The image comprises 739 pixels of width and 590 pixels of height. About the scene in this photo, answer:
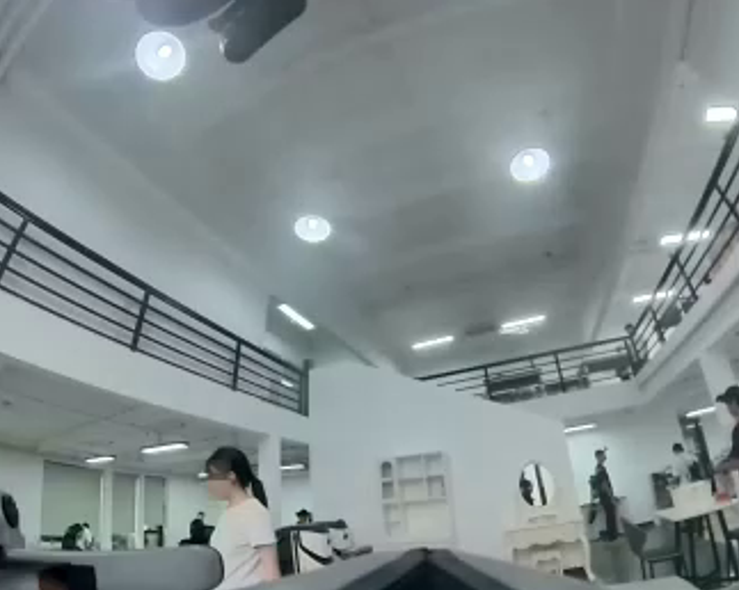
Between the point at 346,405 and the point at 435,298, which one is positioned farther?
the point at 435,298

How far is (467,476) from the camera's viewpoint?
4237 mm

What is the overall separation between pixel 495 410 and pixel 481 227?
149.45 inches

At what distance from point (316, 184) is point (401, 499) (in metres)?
5.312

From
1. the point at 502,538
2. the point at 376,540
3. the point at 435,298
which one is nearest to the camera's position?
the point at 502,538

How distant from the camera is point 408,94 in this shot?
4856 millimetres

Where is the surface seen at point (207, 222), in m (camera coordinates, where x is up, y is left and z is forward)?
(1.406, 3.022, 6.428)

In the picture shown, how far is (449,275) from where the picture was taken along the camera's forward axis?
25.775 feet

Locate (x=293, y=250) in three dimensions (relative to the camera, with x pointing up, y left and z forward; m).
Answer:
(0.919, 1.529, 7.163)

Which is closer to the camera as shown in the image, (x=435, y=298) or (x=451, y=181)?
(x=451, y=181)

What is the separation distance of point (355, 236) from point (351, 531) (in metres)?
5.371

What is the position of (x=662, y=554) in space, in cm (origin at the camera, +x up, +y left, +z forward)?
(-227.2, -265.2, 181.7)

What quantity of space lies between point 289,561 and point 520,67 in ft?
24.122

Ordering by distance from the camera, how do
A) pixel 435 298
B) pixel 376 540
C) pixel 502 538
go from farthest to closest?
pixel 435 298 > pixel 376 540 > pixel 502 538

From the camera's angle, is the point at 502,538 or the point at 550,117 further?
the point at 550,117

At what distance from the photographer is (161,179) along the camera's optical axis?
565.6cm

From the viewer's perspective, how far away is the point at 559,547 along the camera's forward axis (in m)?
3.054

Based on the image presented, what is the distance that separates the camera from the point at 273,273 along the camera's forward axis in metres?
7.566

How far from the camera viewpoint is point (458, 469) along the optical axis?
4.337 meters

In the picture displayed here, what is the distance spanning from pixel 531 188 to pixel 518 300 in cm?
345.6

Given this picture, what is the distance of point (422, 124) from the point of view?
5210mm

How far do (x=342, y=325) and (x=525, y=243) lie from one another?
4837 mm

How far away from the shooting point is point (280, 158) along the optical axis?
5.622 m
